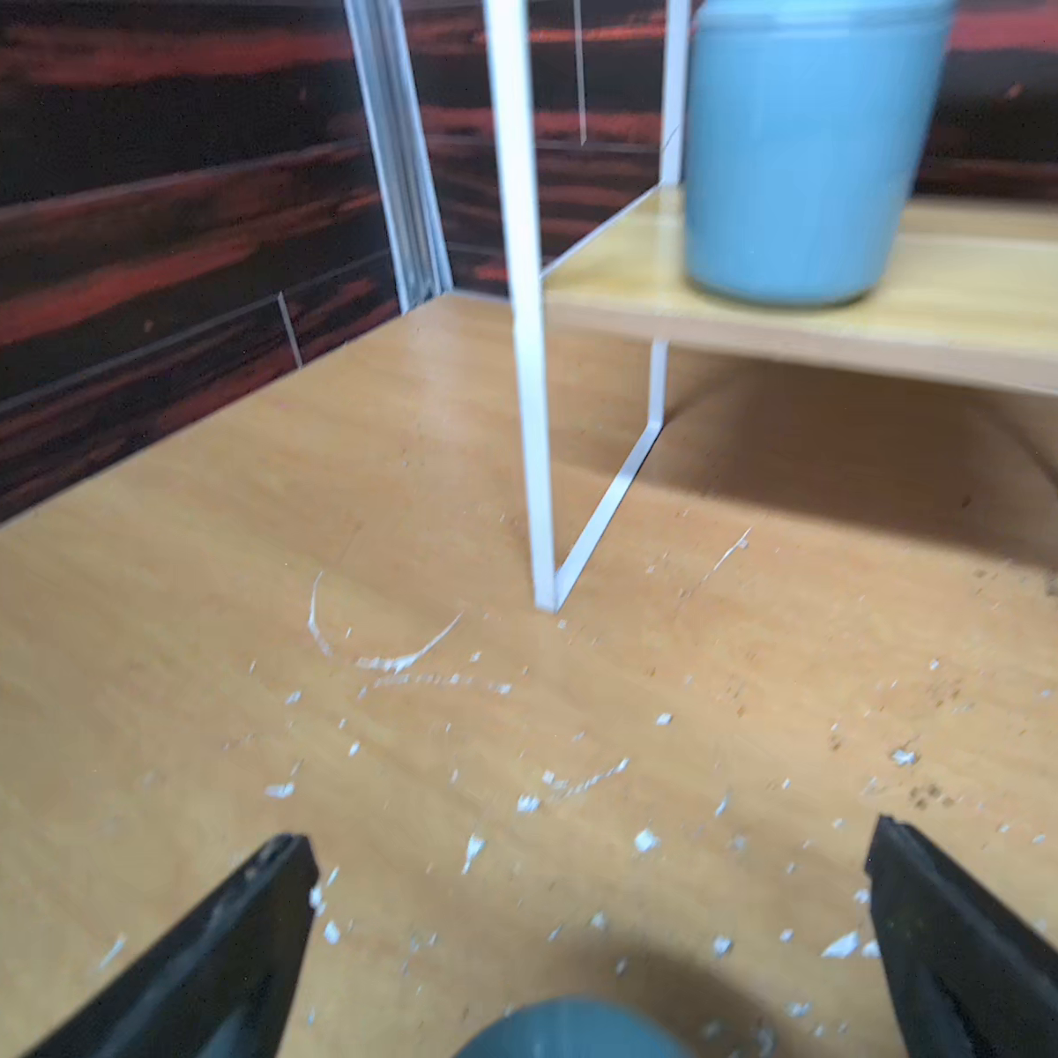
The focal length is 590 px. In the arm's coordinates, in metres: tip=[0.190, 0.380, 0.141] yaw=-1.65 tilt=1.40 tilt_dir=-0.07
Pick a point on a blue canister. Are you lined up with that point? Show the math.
Blue canister: pixel (810, 75)
Spot straight below the gripper: (590, 999)
Offset right in the picture ~ 0.068 m
Offset up in the picture ~ 0.156 m
Picture right, in the arm's axes = (cos(yaw), sin(yaw)) = (cos(-1.65), sin(-1.65)) = (-0.079, -0.997)
Picture up, in the arm's axes = (-sin(yaw), cos(yaw)) = (0.997, -0.079)
Move = offset right * picture right + offset up * picture up = 0.068 * (-0.079, -0.997) + 0.156 * (0.997, -0.079) = (0.150, -0.080) m
Goal = tip + move = (0.190, 0.380) + (0.150, -0.080) = (0.340, 0.300) m
Distance to move = sqrt(0.150**2 + (-0.080)**2) = 0.170 m
Lined up (within 0.02 m)? 0.170 >= 0.02, so no
